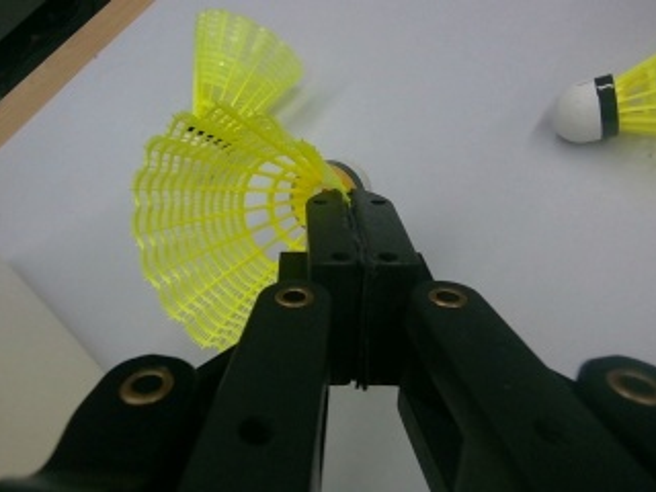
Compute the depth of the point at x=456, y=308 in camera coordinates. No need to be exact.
3 inches
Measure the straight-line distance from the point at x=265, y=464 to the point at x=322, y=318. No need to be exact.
1 inch
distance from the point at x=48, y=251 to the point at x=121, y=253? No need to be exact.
2 inches
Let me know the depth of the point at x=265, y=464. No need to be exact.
2 inches
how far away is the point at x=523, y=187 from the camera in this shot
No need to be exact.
8 inches
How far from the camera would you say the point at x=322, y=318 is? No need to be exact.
3 inches
